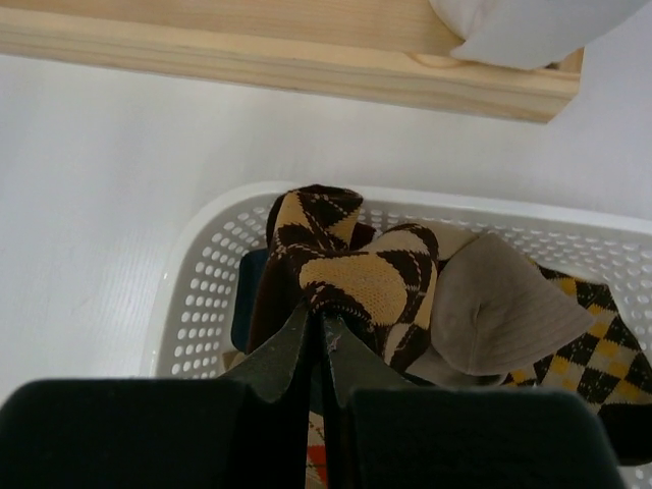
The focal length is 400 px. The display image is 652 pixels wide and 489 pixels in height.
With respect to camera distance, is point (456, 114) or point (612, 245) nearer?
point (612, 245)

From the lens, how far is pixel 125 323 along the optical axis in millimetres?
341

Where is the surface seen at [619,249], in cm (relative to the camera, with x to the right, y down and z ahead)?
(18.6, 0.1, 24.9)

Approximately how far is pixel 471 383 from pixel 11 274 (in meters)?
0.397

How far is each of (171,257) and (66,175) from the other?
0.632 ft

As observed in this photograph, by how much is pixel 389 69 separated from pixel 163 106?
0.209 metres

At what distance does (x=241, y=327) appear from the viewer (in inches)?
11.56

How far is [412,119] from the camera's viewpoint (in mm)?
345

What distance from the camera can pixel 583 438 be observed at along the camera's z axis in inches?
1.23

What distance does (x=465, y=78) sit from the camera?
0.295m

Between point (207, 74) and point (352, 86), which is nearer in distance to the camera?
point (352, 86)

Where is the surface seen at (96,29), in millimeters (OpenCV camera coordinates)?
(-191, -182, 327)

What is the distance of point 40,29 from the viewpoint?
0.335 metres

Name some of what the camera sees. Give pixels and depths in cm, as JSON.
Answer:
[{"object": "brown-and-yellow argyle sock", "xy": [359, 277], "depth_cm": 14.3}, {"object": "white basket", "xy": [199, 267], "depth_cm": 27.4}]

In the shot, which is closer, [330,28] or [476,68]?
[476,68]

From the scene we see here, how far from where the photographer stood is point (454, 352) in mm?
252

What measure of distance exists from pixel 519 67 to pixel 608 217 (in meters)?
0.118

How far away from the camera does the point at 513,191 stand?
12.91 inches
